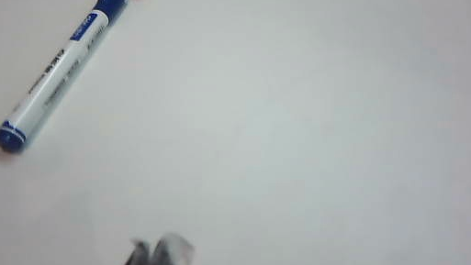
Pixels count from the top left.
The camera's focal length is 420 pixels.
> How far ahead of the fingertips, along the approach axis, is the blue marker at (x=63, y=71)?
16.2 centimetres
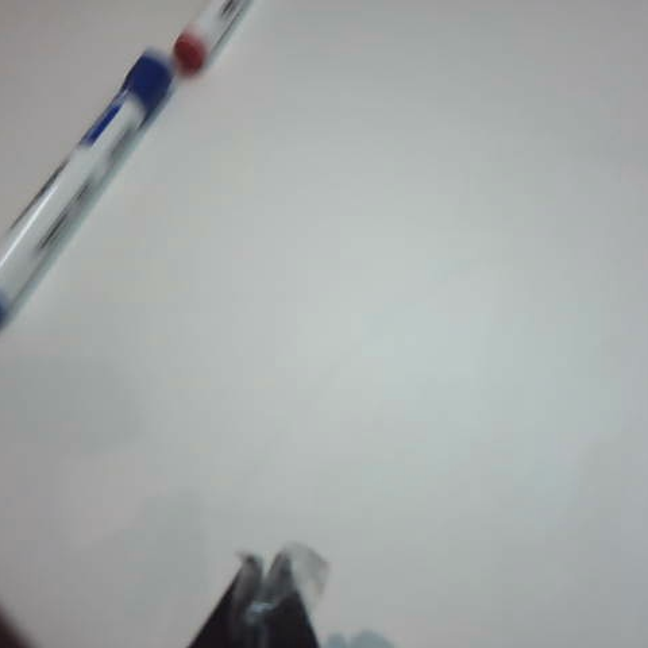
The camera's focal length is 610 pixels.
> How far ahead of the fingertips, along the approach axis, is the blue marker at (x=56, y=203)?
15.7 centimetres
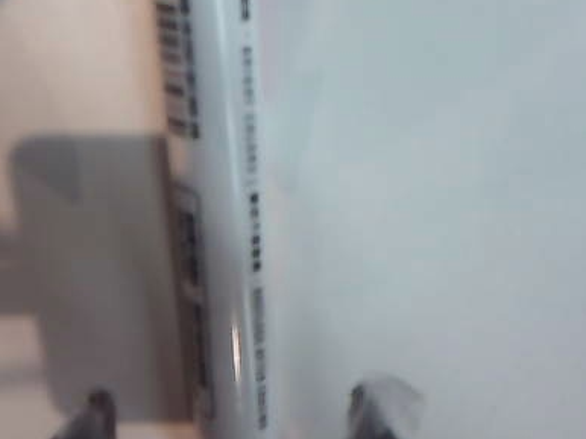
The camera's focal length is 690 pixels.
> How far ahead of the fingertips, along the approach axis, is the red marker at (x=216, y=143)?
2.9 centimetres
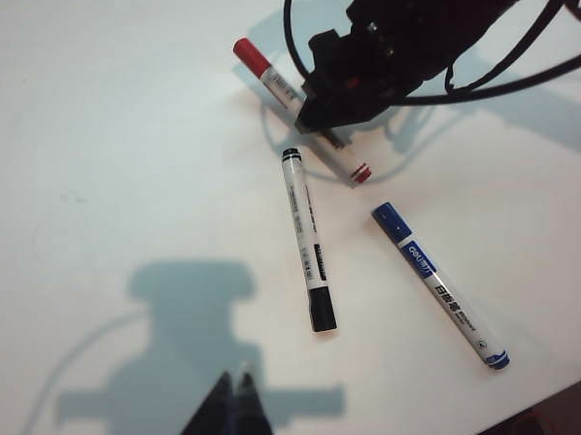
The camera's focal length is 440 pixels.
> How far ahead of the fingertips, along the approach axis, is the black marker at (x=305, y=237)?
22.7 centimetres
